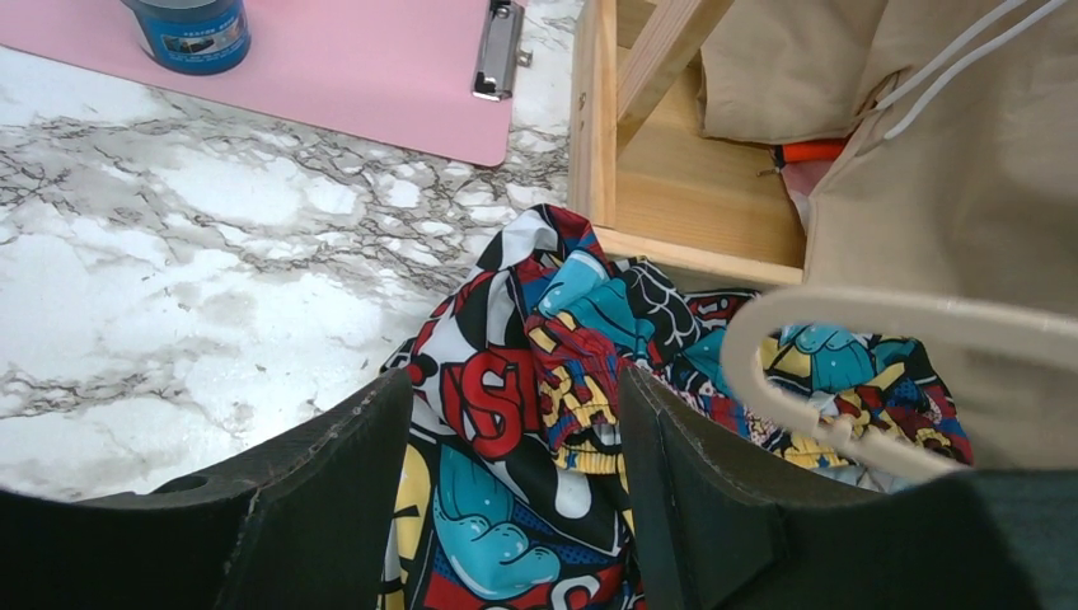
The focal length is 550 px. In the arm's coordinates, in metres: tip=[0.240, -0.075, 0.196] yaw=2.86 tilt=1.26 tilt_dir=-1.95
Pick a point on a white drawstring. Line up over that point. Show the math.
White drawstring: at (908, 120)
Spot straight below the gripper: (438, 453)
Gap right in the picture ≈ 0.271 m
Gap up in the picture ≈ 0.202 m
Picture right, in the arm's axes = (cos(yaw), sin(yaw)) = (cos(2.86), sin(2.86)) = (-0.961, 0.278)
Picture up, in the arm's axes = (-sin(yaw), cos(yaw)) = (-0.278, -0.961)
Move = gap right × picture right + gap up × picture up = 0.271 × (-0.961, 0.278) + 0.202 × (-0.278, -0.961) = (-0.317, -0.119) m
New position = tip + move = (0.240, -0.075) + (-0.317, -0.119) = (-0.077, -0.194) m
Length of the move = √((-0.317)² + (-0.119)²) = 0.339 m
Lined up already (within 0.02 m)? 0.339 ≥ 0.02, so no
